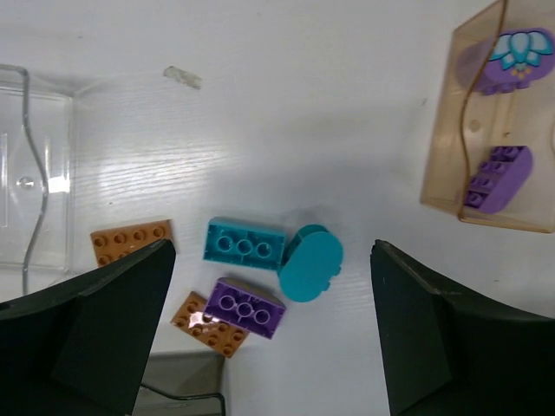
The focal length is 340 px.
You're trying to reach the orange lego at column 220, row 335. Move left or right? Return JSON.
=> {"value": "left"}
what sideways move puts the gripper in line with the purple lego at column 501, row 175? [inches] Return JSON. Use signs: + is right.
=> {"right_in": 7.3}
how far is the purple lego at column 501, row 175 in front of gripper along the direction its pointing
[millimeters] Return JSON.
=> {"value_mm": 116}
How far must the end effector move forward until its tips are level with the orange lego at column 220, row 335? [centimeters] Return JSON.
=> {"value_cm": 2.3}
